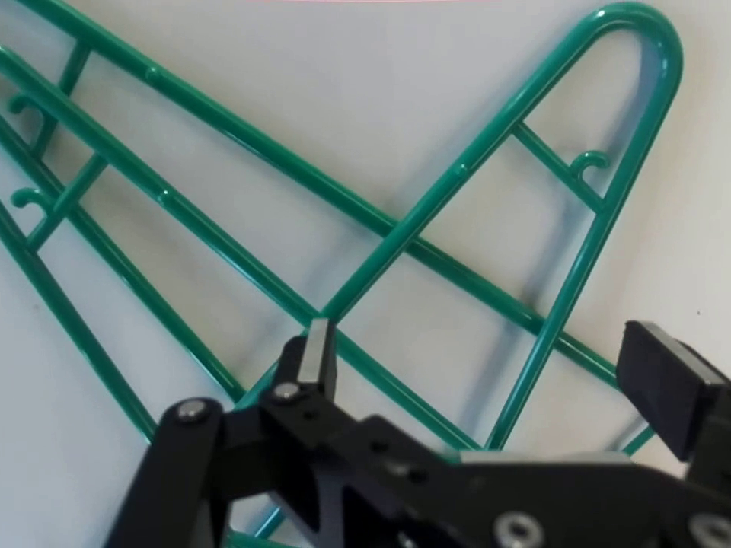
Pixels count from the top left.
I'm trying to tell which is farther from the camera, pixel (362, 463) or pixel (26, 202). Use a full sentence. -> Between pixel (362, 463) and pixel (26, 202), the more distant from the lens is pixel (26, 202).
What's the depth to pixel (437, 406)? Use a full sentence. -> The distance between the lens and pixel (437, 406) is 9.7 in.
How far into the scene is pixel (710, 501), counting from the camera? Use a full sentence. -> In this image, the depth of pixel (710, 501) is roughly 2.9 in.
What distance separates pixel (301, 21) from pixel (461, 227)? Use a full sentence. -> A straight line from pixel (301, 21) to pixel (461, 227) would be 3.9 in long.
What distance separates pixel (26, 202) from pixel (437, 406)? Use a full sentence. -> The actual distance between pixel (26, 202) and pixel (437, 406) is close to 7.7 in.
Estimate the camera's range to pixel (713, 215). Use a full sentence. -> Pixel (713, 215) has a depth from the camera of 8.5 in.
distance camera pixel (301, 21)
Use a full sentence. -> The z-distance from the camera to pixel (301, 21) is 7.5 in.
